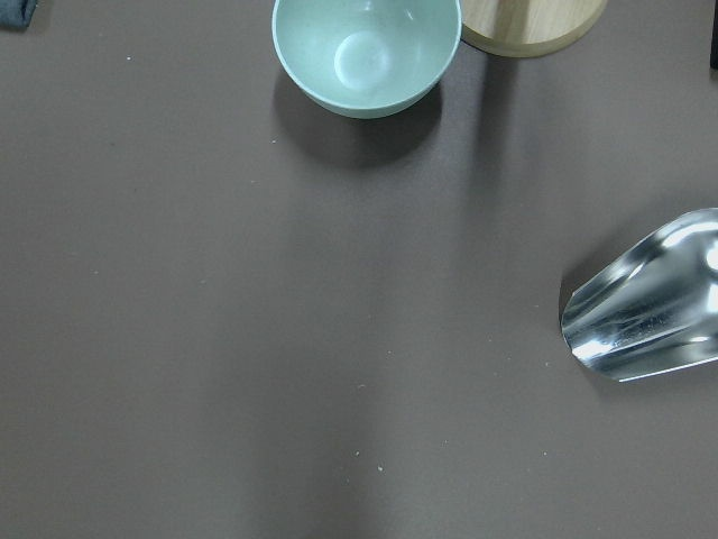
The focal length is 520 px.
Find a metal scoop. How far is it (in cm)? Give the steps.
Location: (642, 320)
Endpoints: (634, 246), (662, 372)
Span in pixels = √((662 − 634)² + (372 − 246)²) = 129 px
Real span ≈ 8.8 cm
Depth = focal length × real span / span in pixels = 520 × 8.8 / 129 = 35.5 cm
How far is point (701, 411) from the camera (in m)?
0.368
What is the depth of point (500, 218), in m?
0.395
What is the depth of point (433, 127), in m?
0.408
